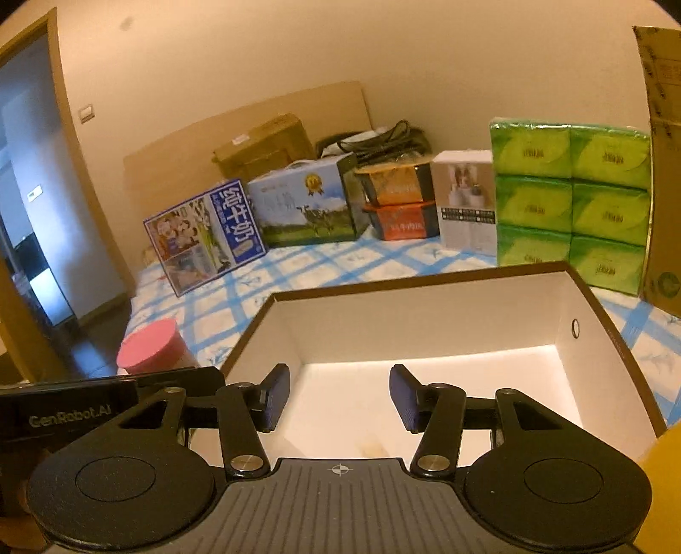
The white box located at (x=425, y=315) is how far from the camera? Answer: 34.3 centimeters
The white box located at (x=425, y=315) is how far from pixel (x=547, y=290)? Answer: 14.1 centimeters
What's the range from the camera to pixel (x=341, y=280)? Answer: 61.5 centimeters
